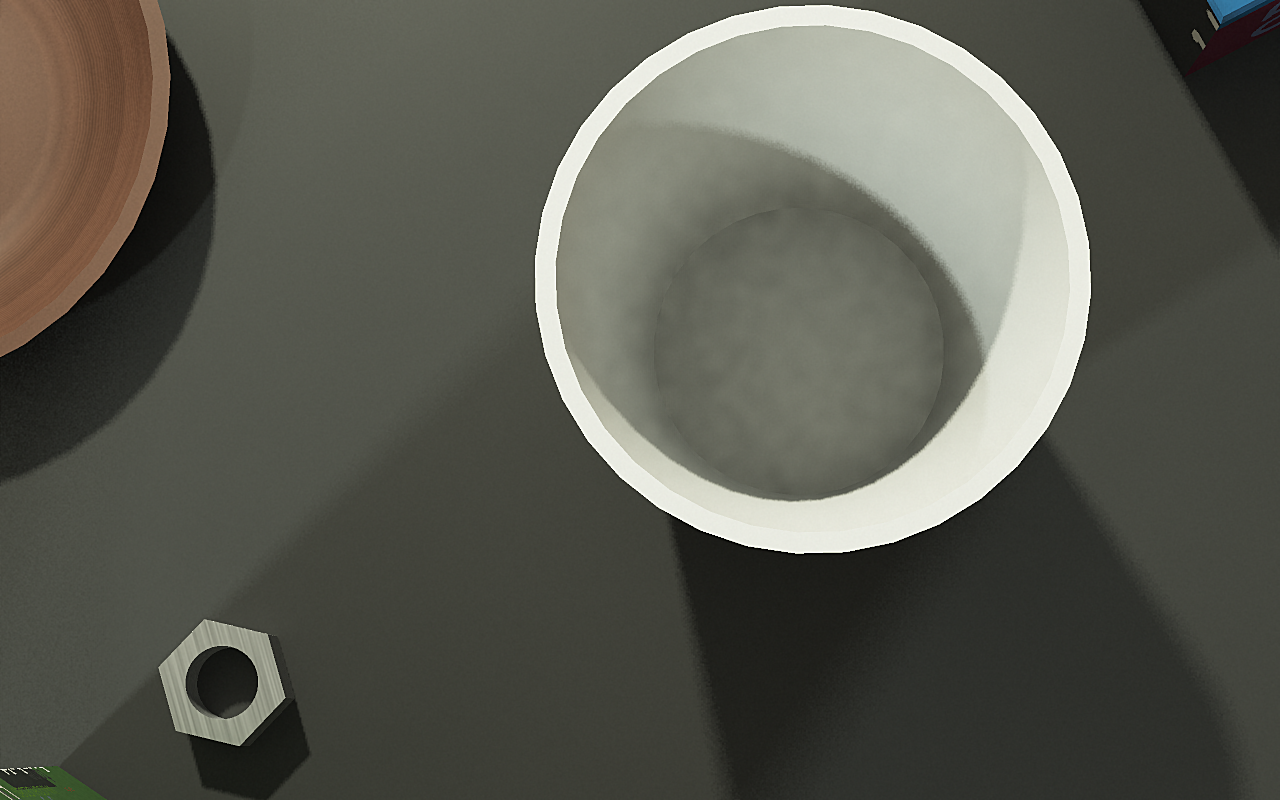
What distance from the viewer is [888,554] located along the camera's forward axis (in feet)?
1.538

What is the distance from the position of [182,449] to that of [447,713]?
65mm

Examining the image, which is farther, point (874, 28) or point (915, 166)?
point (915, 166)

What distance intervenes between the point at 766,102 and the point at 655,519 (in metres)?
0.083

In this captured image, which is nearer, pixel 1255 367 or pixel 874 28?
pixel 874 28

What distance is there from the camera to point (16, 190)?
1.566 feet

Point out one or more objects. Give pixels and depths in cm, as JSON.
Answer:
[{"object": "nut", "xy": [186, 678], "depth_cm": 46.1}]

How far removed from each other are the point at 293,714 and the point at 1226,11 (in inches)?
7.68

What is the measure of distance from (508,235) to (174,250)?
5.9 cm

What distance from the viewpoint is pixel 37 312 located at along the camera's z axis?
1.511 feet

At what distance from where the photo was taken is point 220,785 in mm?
468

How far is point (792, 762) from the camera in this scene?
0.465 metres

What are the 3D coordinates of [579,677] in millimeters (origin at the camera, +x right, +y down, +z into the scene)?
(-10, 48, 468)

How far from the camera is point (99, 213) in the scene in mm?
468

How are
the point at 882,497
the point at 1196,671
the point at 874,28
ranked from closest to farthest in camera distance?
the point at 874,28, the point at 882,497, the point at 1196,671

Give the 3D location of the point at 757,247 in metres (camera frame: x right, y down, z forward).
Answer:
(0.020, -0.026, 0.472)

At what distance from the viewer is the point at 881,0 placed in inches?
18.92

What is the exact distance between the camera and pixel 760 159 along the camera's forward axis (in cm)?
44.8
